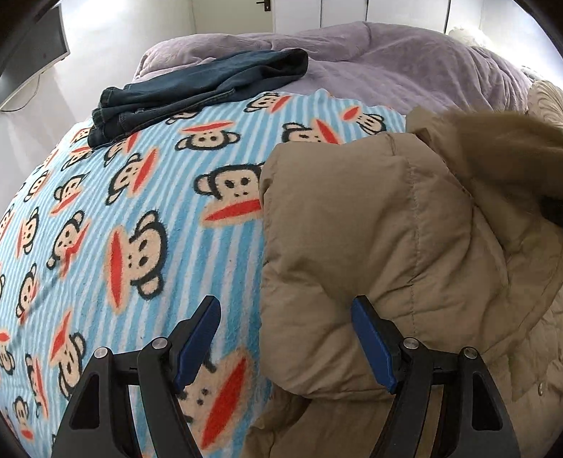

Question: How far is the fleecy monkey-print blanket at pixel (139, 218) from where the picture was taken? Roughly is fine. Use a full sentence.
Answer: In this image, the depth of the fleecy monkey-print blanket at pixel (139, 218) is roughly 0.17 metres.

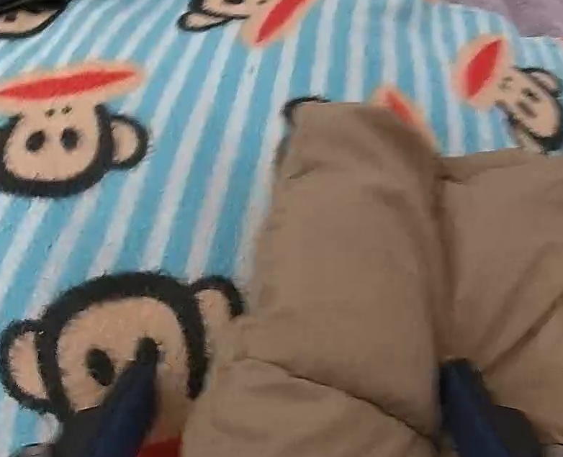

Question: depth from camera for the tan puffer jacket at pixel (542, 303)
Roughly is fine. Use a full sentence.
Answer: The camera is separated from the tan puffer jacket at pixel (542, 303) by 0.11 metres.

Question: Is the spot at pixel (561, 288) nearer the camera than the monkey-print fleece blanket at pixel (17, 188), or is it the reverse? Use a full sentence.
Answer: From the camera's viewpoint, the closer of the spot at pixel (561, 288) and the monkey-print fleece blanket at pixel (17, 188) is the spot at pixel (561, 288).

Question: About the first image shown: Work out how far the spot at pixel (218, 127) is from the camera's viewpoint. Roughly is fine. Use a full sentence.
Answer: The distance from the camera to the spot at pixel (218, 127) comes out to 0.26 metres.

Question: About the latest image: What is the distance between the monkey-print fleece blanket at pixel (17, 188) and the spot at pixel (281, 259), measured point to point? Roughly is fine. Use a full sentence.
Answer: A straight line from the monkey-print fleece blanket at pixel (17, 188) to the spot at pixel (281, 259) would be 0.10 metres long.

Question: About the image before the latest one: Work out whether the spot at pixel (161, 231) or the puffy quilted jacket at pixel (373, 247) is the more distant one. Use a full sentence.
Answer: Of the spot at pixel (161, 231) and the puffy quilted jacket at pixel (373, 247), the one with the larger depth is the spot at pixel (161, 231).

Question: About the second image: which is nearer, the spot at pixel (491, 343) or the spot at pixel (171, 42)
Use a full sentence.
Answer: Comparing how far the spot at pixel (491, 343) and the spot at pixel (171, 42) are from the camera, the nearer is the spot at pixel (491, 343).

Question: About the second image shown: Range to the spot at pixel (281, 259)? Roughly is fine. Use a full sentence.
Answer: The spot at pixel (281, 259) is at a depth of 0.11 metres.

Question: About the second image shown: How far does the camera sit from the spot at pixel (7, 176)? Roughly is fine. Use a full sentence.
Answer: Judging by eye, the spot at pixel (7, 176) is 0.14 metres from the camera.

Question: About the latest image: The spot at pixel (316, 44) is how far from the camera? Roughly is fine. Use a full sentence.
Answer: The camera is separated from the spot at pixel (316, 44) by 0.19 metres.

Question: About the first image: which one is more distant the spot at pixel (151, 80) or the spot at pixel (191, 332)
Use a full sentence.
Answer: Of the spot at pixel (151, 80) and the spot at pixel (191, 332), the one with the larger depth is the spot at pixel (151, 80).

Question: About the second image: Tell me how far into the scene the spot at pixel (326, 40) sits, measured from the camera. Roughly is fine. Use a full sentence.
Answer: The distance from the camera to the spot at pixel (326, 40) comes out to 0.19 metres.

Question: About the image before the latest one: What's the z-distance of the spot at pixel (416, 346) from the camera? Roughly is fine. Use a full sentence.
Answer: The distance between the lens and the spot at pixel (416, 346) is 0.06 metres.

